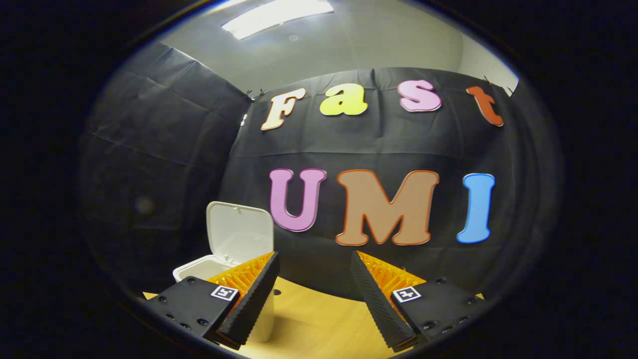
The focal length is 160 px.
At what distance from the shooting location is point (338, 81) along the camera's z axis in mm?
689

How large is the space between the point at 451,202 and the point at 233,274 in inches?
23.34

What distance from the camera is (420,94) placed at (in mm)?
484

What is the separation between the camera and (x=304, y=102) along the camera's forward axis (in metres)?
0.749

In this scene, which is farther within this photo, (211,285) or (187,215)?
(187,215)

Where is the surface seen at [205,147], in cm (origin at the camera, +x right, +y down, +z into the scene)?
(-63.7, -32.0, 77.0)

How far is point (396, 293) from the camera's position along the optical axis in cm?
6.5

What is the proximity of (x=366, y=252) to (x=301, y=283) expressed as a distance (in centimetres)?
34.6

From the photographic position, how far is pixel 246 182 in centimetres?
78.2

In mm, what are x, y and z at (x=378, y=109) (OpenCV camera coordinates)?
(267, -406, 560)

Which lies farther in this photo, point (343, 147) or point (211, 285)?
point (343, 147)

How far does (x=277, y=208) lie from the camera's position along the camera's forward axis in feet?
2.166

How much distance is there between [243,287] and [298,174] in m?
0.588

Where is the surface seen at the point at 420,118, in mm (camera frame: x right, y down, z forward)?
(417, -340, 477)

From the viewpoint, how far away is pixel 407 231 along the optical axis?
45.2 centimetres

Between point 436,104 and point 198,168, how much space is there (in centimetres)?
124.2

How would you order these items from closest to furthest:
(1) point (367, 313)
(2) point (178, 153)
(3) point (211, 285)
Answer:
(3) point (211, 285) < (1) point (367, 313) < (2) point (178, 153)

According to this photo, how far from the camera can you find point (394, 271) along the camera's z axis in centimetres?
10.0

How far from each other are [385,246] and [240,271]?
1.627 ft

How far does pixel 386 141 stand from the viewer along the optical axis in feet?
1.706

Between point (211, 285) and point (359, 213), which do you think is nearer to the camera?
point (211, 285)

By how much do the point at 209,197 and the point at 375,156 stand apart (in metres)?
0.902

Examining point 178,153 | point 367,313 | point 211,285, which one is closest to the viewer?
point 211,285
